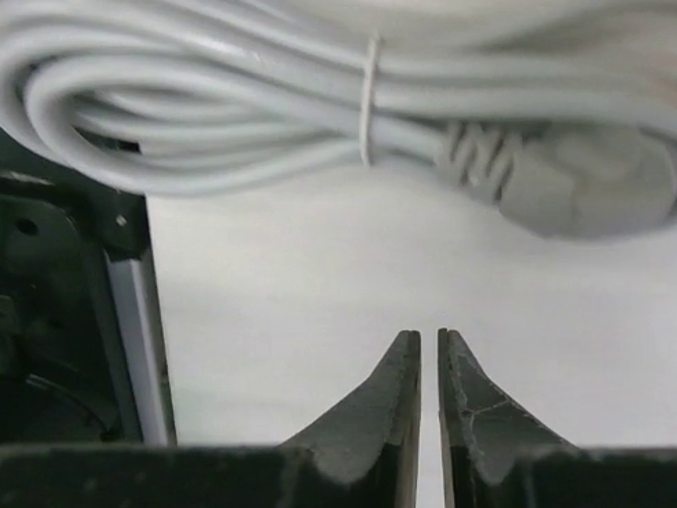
lens-to-pixel [57, 149] distance: 15.7 cm
pixel [167, 125]-pixel [461, 53] closer to camera: Pixel [461, 53]
camera range to pixel [630, 430]: 22.5 cm
range offset pixel [643, 362] behind pixel [141, 48]: 6.3 cm
